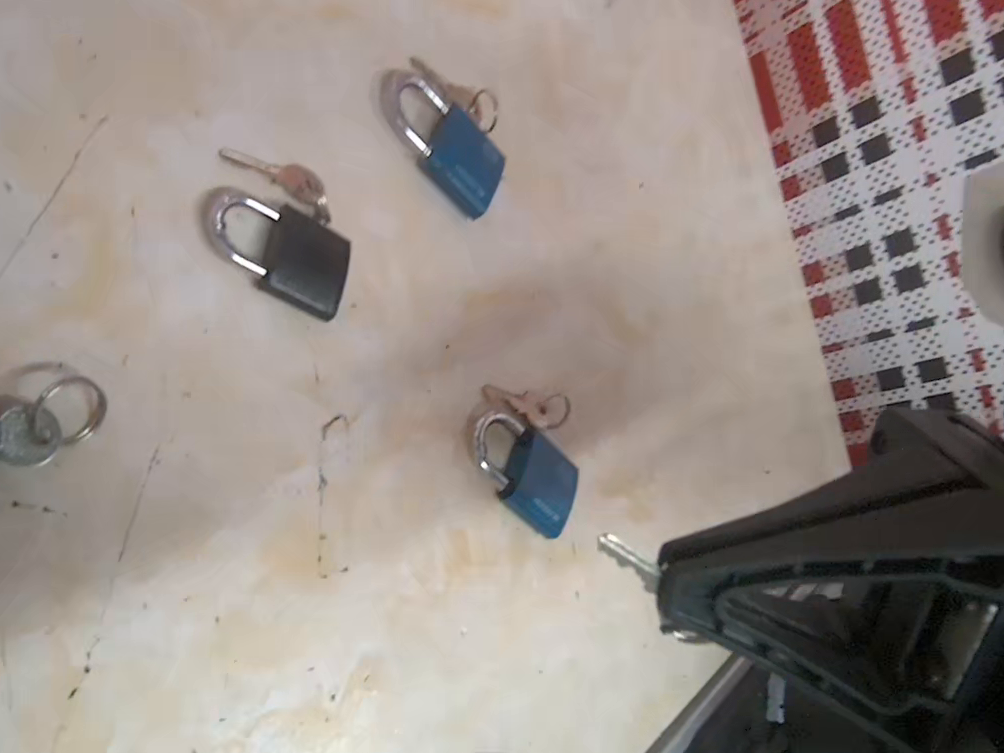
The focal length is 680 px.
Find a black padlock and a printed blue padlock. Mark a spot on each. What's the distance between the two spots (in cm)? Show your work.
Black padlock: at (303, 255), depth ~ 24.5 cm
Printed blue padlock: at (537, 485), depth ~ 30.7 cm
Difference across the image ~ 12.1 cm
Depth difference = 30.7 - 24.5 = 6.2 cm
Total distance = sqrt(difference across the image**2 + depth difference**2) = sqrt(12.1**2 + 6.2**2) = 13.6 cm
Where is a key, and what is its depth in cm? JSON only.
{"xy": [297, 180], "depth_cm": 26.1}
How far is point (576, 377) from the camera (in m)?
0.360
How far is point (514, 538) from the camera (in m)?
0.312
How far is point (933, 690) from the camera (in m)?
0.167
